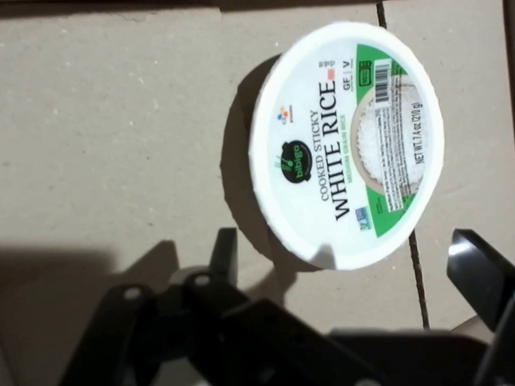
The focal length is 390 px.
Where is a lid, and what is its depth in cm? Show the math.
Pixel: (346, 149)
Opposite edges: (333, 269), (360, 23)
Span in the image = √((360 - 333)² + (269 - 23)²) = 247 px
Real span ≈ 13.6 cm
Depth = focal length × real span / span in the image = 390 × 13.6 / 247 = 21.5 cm
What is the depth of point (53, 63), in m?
0.173
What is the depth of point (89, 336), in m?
0.090
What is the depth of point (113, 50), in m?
0.184
